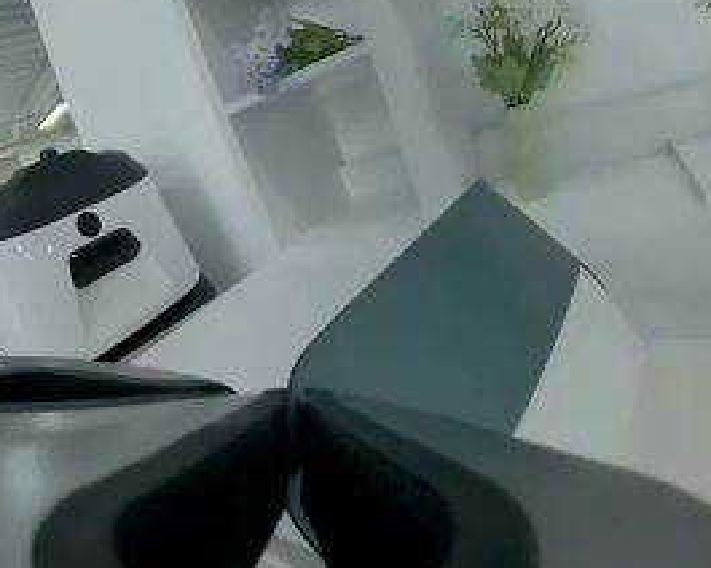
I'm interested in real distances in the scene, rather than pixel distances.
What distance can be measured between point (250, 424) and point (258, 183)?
21.67 inches

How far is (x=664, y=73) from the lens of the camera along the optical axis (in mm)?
450

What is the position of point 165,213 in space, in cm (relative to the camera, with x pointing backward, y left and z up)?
(-91.2, 46.8, 16.4)

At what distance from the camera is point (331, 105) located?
0.713 meters

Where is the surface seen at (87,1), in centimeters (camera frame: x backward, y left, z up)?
(-87.5, 82.6, 85.2)

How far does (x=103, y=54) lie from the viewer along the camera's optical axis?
0.968 m

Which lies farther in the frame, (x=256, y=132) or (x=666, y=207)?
(x=256, y=132)

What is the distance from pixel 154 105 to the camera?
0.969m

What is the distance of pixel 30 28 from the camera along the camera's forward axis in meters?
2.238

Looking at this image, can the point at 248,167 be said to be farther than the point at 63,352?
No

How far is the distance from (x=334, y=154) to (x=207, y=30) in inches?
13.39

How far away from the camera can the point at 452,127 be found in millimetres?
544

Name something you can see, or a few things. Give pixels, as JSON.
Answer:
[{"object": "grey-green leaf", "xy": [449, 301]}]

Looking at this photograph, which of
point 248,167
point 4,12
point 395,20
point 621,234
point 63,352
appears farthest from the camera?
point 4,12

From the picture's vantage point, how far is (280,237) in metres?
0.641

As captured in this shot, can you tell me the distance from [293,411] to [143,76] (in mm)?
1167

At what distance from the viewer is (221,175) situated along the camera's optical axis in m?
0.981

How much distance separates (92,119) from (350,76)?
1091mm
